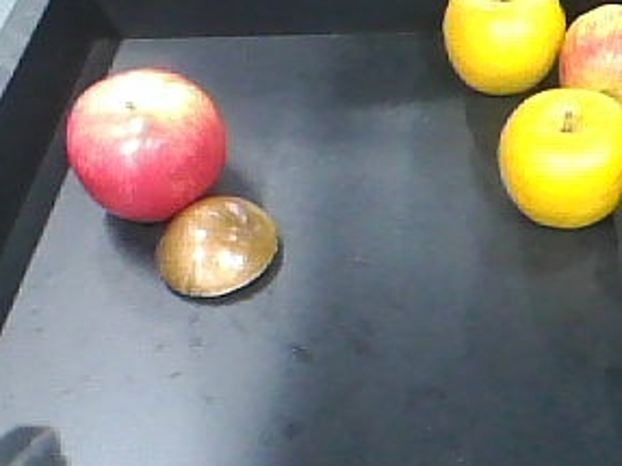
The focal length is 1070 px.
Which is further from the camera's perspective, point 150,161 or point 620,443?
point 150,161

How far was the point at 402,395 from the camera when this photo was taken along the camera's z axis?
56.8cm

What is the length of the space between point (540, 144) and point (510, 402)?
14.9cm

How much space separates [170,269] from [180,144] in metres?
0.07

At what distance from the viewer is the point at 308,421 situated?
0.56 meters

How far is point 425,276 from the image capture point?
62.3 centimetres

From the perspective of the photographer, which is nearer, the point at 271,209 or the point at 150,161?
the point at 150,161

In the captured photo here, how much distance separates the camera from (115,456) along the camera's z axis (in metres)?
0.57

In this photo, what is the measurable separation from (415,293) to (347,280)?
0.136 feet

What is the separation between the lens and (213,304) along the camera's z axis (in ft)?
2.07

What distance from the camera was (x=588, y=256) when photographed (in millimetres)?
614

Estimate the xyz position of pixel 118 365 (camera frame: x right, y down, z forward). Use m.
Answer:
(-0.107, 0.074, 0.610)

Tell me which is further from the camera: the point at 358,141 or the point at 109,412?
the point at 358,141

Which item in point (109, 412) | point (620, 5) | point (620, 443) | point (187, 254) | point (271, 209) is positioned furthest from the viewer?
point (620, 5)

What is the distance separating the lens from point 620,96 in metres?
0.66

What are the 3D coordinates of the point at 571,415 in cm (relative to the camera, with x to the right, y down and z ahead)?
(13.3, 9.4, 54.3)

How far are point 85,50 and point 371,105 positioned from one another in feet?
0.72

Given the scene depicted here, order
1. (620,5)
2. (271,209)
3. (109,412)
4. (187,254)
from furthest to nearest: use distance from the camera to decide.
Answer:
(620,5), (271,209), (187,254), (109,412)

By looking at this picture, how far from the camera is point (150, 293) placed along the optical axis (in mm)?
644

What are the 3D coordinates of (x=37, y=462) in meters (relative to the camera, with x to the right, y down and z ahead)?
(-0.028, 0.023, 0.113)

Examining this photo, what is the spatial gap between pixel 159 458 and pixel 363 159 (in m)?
0.24

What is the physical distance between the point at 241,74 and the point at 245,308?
22.1 cm

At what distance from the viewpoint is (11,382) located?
2.008 feet
